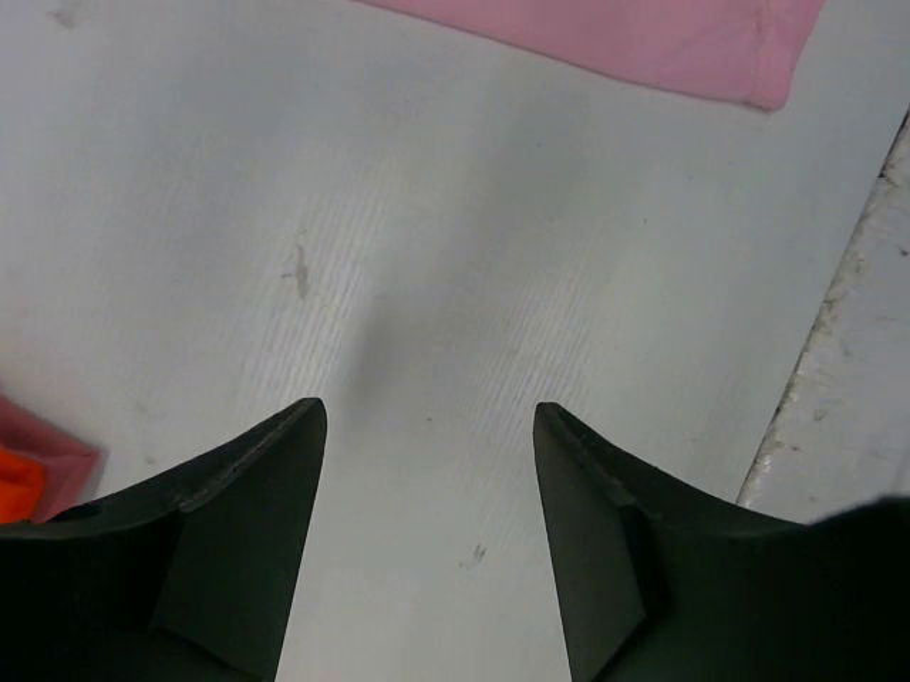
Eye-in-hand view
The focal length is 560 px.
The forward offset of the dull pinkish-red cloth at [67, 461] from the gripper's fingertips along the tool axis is 4.8 cm.
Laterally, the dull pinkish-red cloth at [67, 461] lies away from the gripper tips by 18.5 cm to the left.
